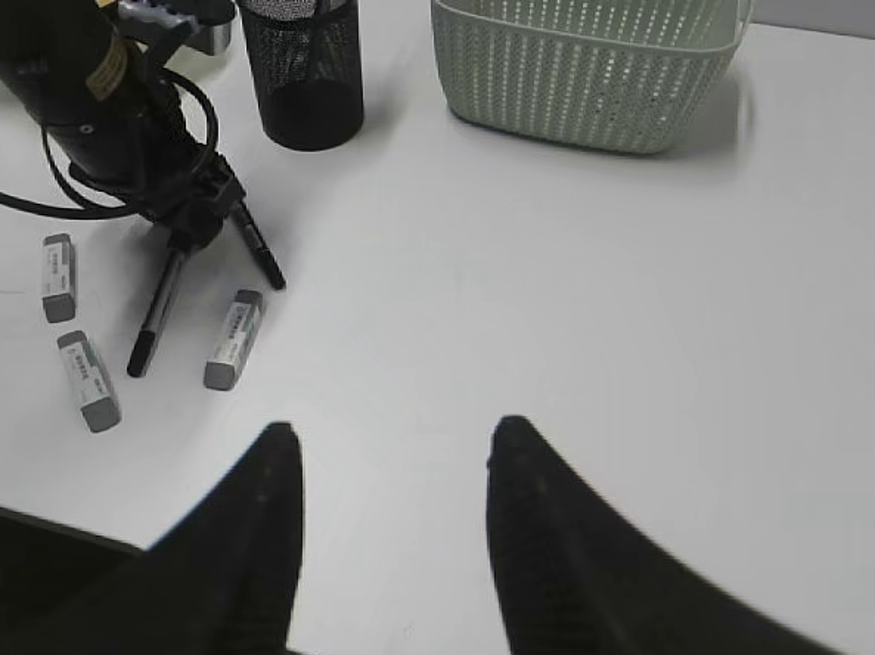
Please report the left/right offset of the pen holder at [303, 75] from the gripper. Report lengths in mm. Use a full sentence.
To line the gripper up with the pen holder at [303, 75], it needs to move 54 millimetres to the left.
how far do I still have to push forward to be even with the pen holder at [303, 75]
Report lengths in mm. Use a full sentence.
The forward distance from the fingertips along the approach axis to the pen holder at [303, 75] is 395 millimetres.
